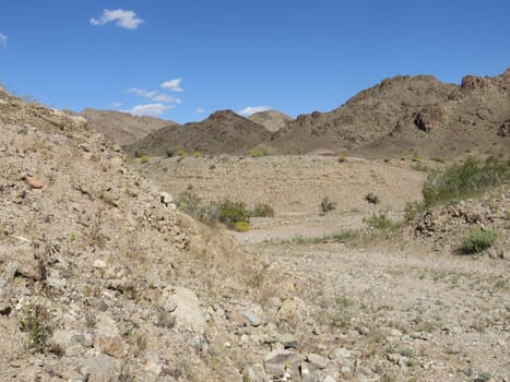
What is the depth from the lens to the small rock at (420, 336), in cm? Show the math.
Edge pixels: (409, 334), (429, 338)
True size across the view ≈ 25.0 cm
Size in the image = √((429 − 409)² + (338 − 334)²) = 20 px
Focal length ≈ 520 px
Depth = focal length × true size ÷ size in the image = 520 × 25.0 ÷ 20 = 650.0 cm
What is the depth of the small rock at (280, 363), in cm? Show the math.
Edge pixels: (264, 360), (296, 360)
True size across the view ≈ 32.5 cm
Size in the image = 296 − 264 = 32 px
Depth = focal length × true size ÷ size in the image = 520 × 32.5 ÷ 32 = 528.1 cm
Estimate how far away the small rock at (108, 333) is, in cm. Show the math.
Edge pixels: (108, 315), (108, 355)
True size across the view ≈ 32.1 cm
Size in the image = 355 − 315 = 40 px
Depth = focal length × true size ÷ size in the image = 520 × 32.1 ÷ 40 = 417.3 cm
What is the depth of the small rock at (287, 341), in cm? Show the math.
Edge pixels: (278, 341), (298, 341)
True size across the view ≈ 21.7 cm
Size in the image = 298 − 278 = 20 px
Depth = focal length × true size ÷ size in the image = 520 × 21.7 ÷ 20 = 564.2 cm
